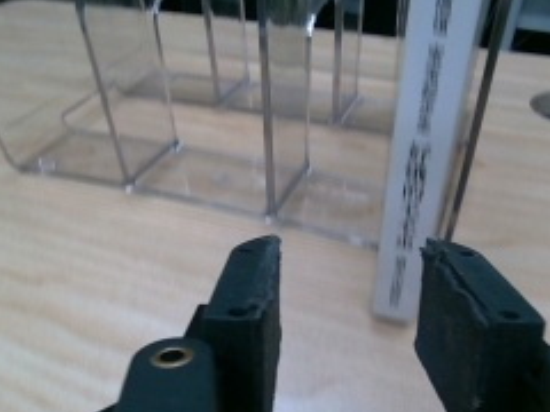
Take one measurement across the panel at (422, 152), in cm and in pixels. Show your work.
True size ~ 1.8 cm
Edges: (391, 148), (450, 157)
Size in pixels = sqrt((450 - 391)**2 + (157 - 148)**2) = 60 px
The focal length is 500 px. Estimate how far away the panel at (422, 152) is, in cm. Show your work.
Distance from the camera = focal length * true size / size in pixels = 500 * 1.8 / 60 = 15.0 cm
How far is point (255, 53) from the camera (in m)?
0.396
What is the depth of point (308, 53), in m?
0.224
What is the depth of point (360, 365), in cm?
17.9
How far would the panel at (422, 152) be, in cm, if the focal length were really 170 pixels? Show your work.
Distance from the camera = focal length * true size / size in pixels = 170 * 1.8 / 60 = 5.1 cm
